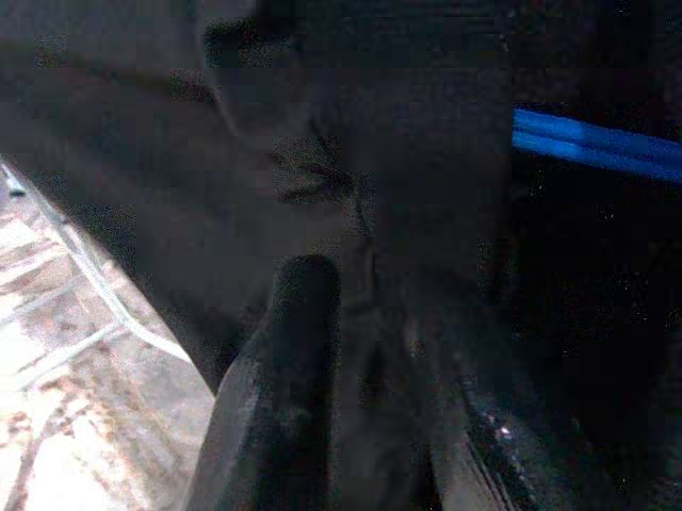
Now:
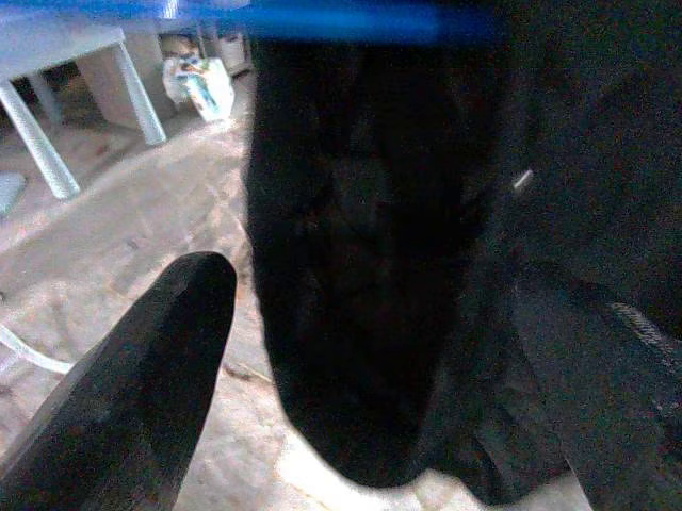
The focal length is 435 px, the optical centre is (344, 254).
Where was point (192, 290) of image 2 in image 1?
on the gripper
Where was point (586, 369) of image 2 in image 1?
on the gripper
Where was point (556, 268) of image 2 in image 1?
on the gripper
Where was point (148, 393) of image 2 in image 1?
on the gripper
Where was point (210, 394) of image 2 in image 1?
on the gripper
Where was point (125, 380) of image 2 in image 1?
on the gripper
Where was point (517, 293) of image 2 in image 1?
on the gripper
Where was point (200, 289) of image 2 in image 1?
on the gripper
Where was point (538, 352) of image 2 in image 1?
on the gripper
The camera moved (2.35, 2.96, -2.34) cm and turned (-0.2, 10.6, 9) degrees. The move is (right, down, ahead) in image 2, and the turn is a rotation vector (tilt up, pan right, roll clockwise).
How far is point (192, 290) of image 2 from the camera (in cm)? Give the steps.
In image 1: it moves with the camera, so can't triangulate
Estimated depth: about 8.1 cm
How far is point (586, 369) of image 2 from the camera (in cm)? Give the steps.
In image 1: it moves with the camera, so can't triangulate
Estimated depth: about 7.3 cm
